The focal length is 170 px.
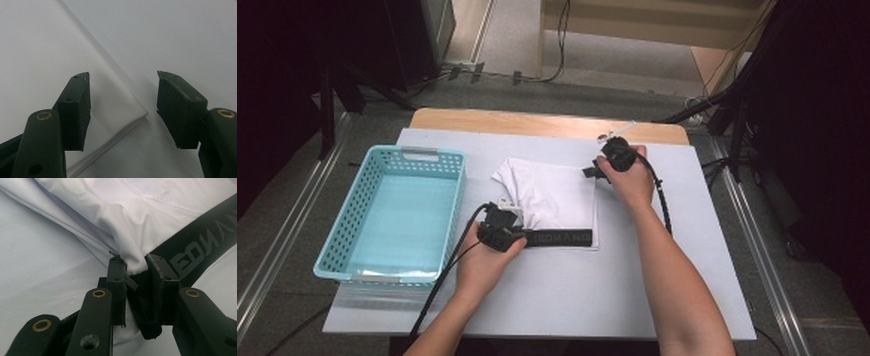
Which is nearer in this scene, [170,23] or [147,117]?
[147,117]

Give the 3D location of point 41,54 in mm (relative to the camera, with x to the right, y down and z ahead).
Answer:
(-57, -25, 127)

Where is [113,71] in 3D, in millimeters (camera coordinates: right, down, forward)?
(-4, -12, 122)

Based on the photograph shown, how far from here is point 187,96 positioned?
0.074 meters

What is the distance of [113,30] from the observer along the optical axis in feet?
0.445

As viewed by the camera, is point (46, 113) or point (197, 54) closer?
point (46, 113)

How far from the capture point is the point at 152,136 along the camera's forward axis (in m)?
0.111

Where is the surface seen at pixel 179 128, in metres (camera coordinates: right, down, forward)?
(0.027, 0.018, 0.078)

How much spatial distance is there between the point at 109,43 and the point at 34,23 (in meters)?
0.062

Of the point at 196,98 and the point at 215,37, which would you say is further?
the point at 215,37

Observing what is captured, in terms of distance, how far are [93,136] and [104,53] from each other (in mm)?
60

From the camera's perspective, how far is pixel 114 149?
0.358 feet

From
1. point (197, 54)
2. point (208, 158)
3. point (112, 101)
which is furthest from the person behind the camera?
point (197, 54)

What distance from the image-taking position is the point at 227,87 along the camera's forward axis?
0.387 feet

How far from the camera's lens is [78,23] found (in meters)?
0.137

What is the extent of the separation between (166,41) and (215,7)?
0.050 metres

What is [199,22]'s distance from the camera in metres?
0.134

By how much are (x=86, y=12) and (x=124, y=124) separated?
96mm

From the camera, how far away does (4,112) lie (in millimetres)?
115

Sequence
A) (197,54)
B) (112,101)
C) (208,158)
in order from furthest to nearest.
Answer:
(197,54), (112,101), (208,158)

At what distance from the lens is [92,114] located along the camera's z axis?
10.5 cm

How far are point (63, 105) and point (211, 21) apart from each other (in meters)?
0.126
